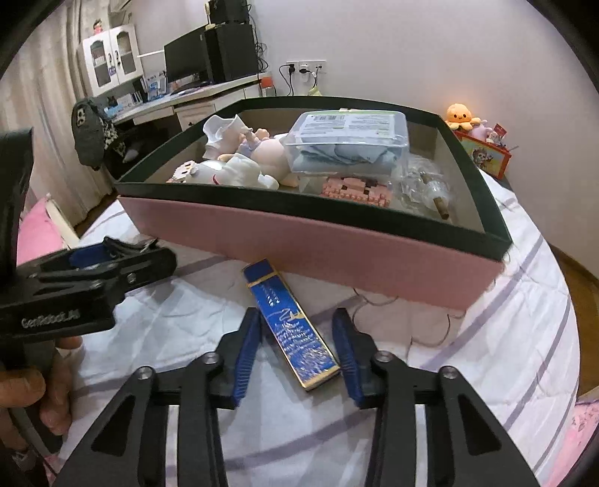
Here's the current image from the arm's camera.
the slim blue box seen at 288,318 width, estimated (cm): 2
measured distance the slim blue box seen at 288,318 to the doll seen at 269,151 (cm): 14
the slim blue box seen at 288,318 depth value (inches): 4
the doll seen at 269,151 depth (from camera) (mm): 177
